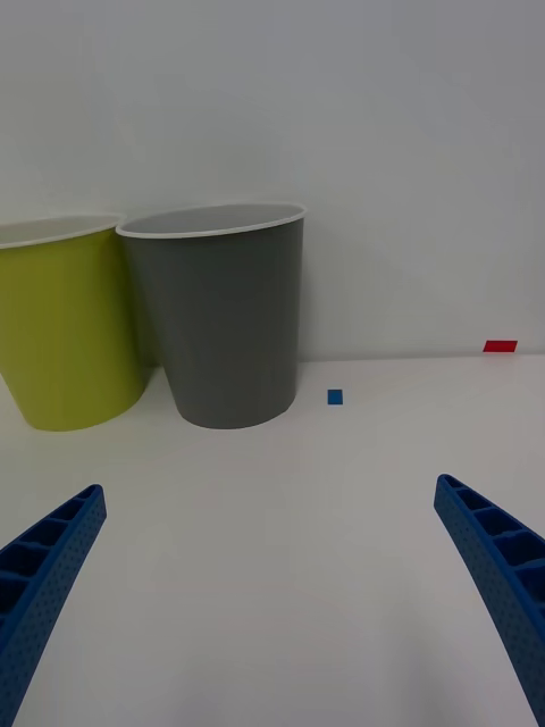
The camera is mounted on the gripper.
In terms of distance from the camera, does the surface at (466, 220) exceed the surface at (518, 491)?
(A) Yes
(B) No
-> (A) Yes
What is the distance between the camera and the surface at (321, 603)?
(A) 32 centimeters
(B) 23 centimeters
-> (A) 32 centimeters
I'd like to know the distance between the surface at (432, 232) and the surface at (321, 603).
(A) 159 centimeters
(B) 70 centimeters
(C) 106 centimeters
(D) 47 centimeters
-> (D) 47 centimeters
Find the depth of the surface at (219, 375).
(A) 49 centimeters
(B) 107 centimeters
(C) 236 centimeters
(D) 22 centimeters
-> (A) 49 centimeters
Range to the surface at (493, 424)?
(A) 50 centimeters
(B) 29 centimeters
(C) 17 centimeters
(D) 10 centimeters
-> (A) 50 centimeters
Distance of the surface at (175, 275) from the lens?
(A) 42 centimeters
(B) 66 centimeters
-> (A) 42 centimeters
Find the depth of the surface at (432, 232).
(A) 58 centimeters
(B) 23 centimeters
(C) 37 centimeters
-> (A) 58 centimeters
